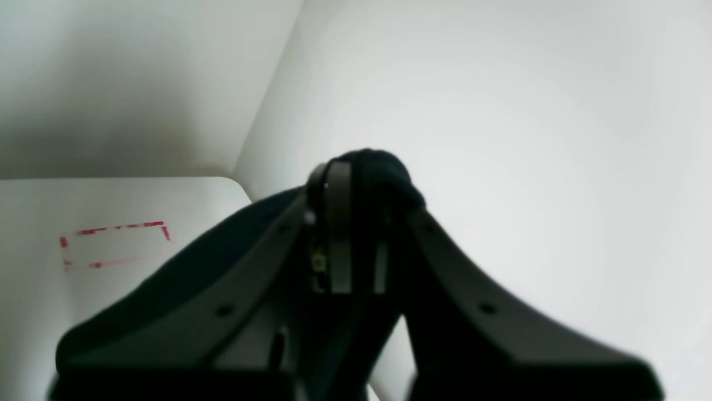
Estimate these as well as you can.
In the real scene, the surface at 552,151 and the surface at 631,249 are separated by 171 mm, point to point.
The camera is separated from the surface at 653,240 by 404 mm.
The camera's distance to the surface at 552,151 comes out to 469 mm.
The surface at 637,63 lies at roughly 404 mm from the camera.
